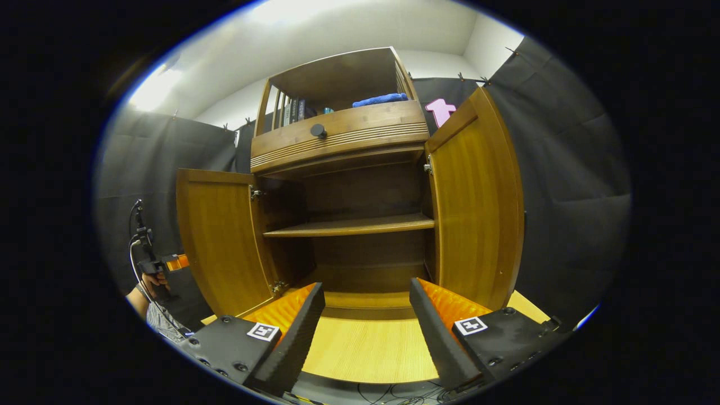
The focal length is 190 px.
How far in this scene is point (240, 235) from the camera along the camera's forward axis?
472mm

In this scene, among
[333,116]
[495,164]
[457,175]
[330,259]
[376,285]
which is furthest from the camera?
[330,259]

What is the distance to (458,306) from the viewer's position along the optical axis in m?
0.088

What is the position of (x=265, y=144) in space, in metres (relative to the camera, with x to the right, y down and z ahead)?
(-0.325, -0.240, 0.519)

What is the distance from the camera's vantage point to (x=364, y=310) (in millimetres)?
526

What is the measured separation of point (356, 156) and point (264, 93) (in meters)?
0.611

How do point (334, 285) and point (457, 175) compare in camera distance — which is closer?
point (457, 175)

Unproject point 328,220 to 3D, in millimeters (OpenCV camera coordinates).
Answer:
(-164, 77, 905)

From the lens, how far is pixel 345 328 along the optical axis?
0.438 metres

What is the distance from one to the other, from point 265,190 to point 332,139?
343 millimetres

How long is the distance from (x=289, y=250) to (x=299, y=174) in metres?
0.369

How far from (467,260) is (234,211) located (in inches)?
24.38

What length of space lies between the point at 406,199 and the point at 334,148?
485 mm

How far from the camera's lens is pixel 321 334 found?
40.7 centimetres

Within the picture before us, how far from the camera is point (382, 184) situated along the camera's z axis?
84.7 centimetres

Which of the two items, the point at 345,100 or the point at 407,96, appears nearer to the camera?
the point at 407,96

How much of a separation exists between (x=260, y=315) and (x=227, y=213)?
49.3cm

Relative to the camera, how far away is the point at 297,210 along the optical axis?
2.656 feet

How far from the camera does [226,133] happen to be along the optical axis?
1.001 m

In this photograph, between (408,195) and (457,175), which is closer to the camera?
(457,175)

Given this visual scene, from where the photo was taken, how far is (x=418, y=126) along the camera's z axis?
1.368 feet

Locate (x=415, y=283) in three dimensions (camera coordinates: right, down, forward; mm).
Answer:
(47, 75, 138)

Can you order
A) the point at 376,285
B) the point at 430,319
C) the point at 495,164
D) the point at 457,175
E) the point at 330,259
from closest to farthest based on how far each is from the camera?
1. the point at 430,319
2. the point at 495,164
3. the point at 457,175
4. the point at 376,285
5. the point at 330,259
